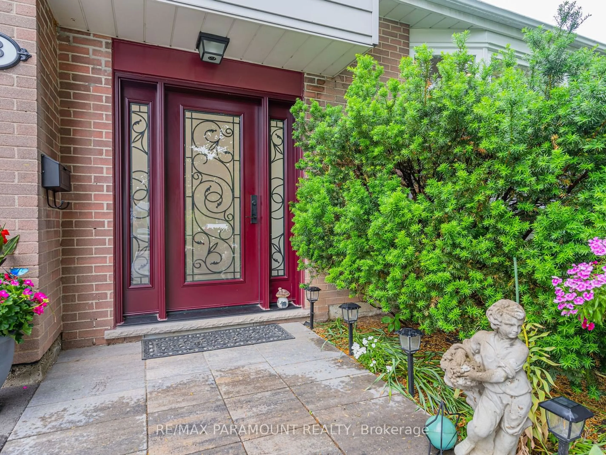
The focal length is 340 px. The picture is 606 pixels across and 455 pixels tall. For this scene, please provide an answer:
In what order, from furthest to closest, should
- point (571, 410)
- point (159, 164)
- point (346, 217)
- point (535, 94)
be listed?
point (159, 164), point (346, 217), point (535, 94), point (571, 410)

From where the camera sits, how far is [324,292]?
11.2 ft

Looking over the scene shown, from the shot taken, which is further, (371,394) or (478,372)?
(371,394)

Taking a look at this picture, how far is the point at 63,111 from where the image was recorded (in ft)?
8.59

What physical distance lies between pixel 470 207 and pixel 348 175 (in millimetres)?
1070

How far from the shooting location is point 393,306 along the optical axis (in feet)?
7.76

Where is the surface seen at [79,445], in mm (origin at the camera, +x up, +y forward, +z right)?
(-1012, 1526, -1036)

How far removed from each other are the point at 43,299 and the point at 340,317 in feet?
8.16

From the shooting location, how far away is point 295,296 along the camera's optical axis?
3.56 metres

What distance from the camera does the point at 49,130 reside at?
238 centimetres

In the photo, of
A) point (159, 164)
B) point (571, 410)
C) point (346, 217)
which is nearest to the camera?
point (571, 410)

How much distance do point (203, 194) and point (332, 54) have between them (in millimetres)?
1766

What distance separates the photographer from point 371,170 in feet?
7.87

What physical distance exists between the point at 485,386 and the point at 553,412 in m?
0.23

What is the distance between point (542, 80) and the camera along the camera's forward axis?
7.11ft

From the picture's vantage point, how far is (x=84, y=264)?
8.82 ft

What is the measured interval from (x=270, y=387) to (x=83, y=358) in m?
1.49

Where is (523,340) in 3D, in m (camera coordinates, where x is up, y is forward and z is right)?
(-0.56, 1.72, 1.10)

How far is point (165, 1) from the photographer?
7.63 ft

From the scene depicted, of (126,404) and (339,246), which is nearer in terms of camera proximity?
(126,404)

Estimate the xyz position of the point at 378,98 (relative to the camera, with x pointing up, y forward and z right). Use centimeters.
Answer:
(91, 238, 53)

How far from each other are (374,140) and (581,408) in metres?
1.74

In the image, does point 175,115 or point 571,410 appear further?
point 175,115
